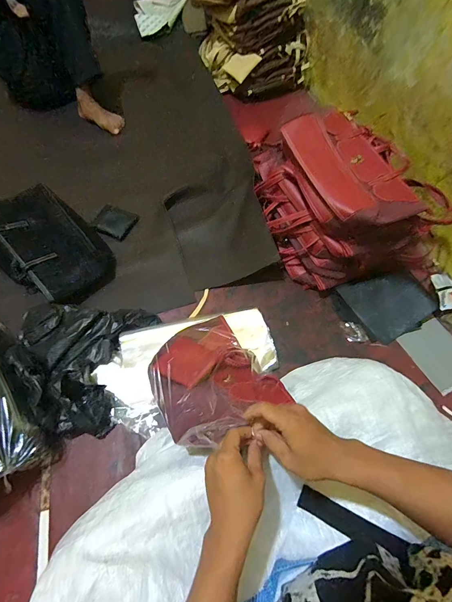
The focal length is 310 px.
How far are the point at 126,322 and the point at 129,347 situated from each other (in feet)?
0.211

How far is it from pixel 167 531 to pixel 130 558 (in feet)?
0.178

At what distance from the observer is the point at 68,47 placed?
1223 mm

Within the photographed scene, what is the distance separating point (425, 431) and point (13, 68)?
1.782 meters

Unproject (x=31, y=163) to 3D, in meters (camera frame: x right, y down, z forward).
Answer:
(-0.996, -0.705, 1.576)

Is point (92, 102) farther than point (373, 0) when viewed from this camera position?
Yes

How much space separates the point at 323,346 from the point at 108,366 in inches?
21.14

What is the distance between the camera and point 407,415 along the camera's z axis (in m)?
0.506

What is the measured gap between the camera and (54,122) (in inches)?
53.06

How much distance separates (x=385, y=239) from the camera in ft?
2.498

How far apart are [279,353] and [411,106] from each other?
78.3 cm

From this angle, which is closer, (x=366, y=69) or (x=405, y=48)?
(x=405, y=48)

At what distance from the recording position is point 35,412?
0.626 meters

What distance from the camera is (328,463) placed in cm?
36.4

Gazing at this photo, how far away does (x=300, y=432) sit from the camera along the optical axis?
37.5cm

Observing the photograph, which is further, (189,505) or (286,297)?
(286,297)

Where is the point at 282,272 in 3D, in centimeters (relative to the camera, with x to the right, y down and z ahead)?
(15.9, -7.8, 87.8)

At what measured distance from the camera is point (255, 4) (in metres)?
1.202

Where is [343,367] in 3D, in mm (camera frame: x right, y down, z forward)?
(215, 123, 573)

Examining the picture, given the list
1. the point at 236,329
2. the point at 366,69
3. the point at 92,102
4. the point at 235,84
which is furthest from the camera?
the point at 235,84

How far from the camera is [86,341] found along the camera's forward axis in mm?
750

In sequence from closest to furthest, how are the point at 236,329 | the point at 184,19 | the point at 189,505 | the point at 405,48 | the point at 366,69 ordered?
the point at 189,505 < the point at 236,329 < the point at 405,48 < the point at 366,69 < the point at 184,19

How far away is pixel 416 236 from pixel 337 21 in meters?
0.947
